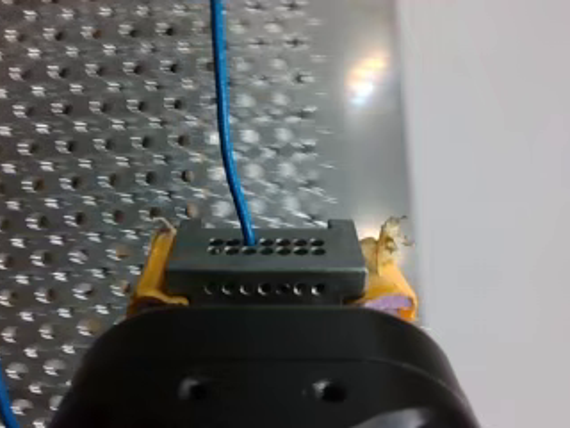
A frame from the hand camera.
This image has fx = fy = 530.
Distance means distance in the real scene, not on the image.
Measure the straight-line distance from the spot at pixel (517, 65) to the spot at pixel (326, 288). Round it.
0.27 m

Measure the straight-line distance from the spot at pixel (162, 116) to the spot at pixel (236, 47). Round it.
0.06 m

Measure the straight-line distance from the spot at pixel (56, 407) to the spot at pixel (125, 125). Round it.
0.16 m

